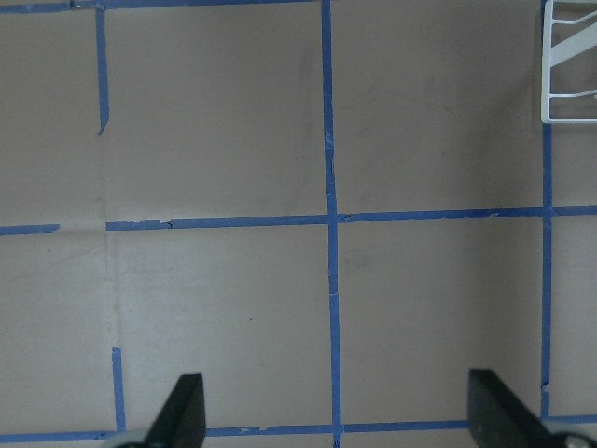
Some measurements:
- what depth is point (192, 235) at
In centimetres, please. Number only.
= 48.1
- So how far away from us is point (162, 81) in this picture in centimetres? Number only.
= 47.0
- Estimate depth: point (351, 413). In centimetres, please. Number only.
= 49.3
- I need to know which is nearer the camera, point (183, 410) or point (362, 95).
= point (183, 410)
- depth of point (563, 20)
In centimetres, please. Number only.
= 46.2
